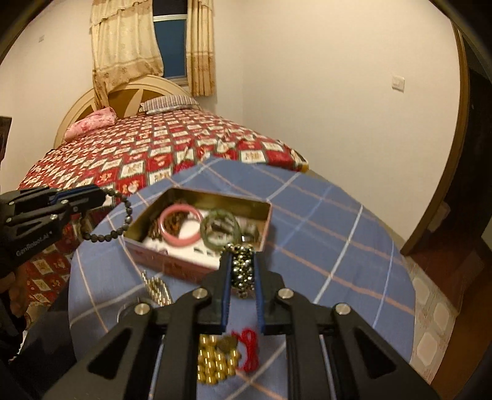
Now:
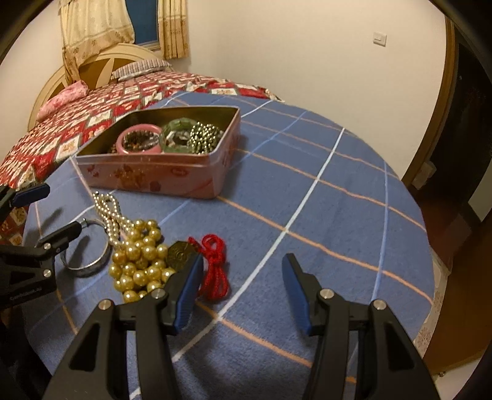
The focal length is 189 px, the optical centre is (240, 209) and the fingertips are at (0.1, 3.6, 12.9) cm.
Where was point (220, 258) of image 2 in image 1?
[254, 344]
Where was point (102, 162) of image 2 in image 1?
[151, 253]
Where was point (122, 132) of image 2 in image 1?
[163, 211]
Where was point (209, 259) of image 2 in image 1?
[246, 345]
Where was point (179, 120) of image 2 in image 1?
[216, 212]
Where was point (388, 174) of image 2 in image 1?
[393, 260]
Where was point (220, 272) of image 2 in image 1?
[253, 353]
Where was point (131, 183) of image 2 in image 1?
[179, 273]
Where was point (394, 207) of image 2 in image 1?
[389, 297]
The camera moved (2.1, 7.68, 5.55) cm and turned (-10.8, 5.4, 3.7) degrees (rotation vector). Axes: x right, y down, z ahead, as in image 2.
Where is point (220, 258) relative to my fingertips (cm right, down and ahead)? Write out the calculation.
In image 1: (254, 344)
Lens distortion: too large to triangulate
Depth ≈ 13.1 cm
Right of the camera = (x - centre x) * depth / focal length = (220 - 240) * 13.1 / 189 = -1.4 cm
Down from the camera = (y - centre y) * depth / focal length = (258 - 209) * 13.1 / 189 = 3.4 cm
Offset = (right, down, depth) - fingertips = (-1.4, 3.4, 13.1) - (0.1, 3.6, 12.9) = (-1.5, -0.2, 0.2) cm
Is that point where the fingertips would close? yes
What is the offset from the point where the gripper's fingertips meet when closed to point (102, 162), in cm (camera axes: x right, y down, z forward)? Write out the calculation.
In image 1: (151, 253)
Lens distortion: too large to triangulate
Depth ≈ 16.7 cm
Right of the camera ≈ -15.7 cm
Down from the camera ≈ -5.3 cm
Offset = (right, down, depth) - fingertips = (-15.7, -5.3, 16.7) - (0.1, 3.6, 12.9) = (-15.8, -8.9, 3.8) cm
Is that point where the fingertips would close? no
